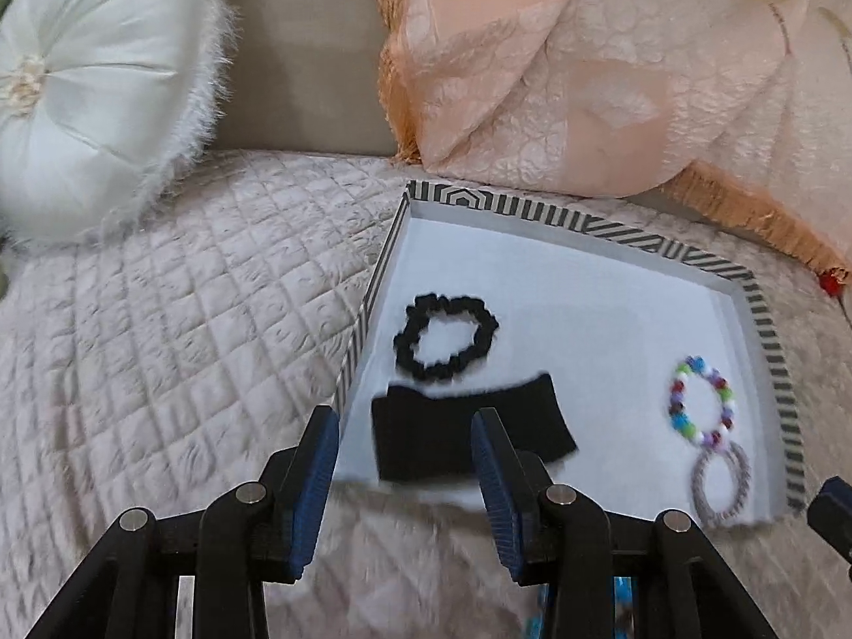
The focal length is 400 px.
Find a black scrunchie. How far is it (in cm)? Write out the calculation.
Location: (427, 305)
Opposite edges: (406, 323), (486, 354)
Apparent size = sqrt((486 - 406)**2 + (354 - 323)**2) = 86 px
Real size ~ 5.4 cm
Depth = focal length * real size / apparent size = 400 * 5.4 / 86 = 25.1 cm
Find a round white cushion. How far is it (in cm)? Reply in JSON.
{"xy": [101, 66], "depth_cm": 21.7}
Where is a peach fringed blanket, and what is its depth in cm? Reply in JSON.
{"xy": [576, 45], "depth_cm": 26.7}
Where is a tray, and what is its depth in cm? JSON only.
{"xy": [601, 305], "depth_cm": 27.9}
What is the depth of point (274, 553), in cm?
6.4
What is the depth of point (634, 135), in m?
0.292
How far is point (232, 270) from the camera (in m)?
0.300
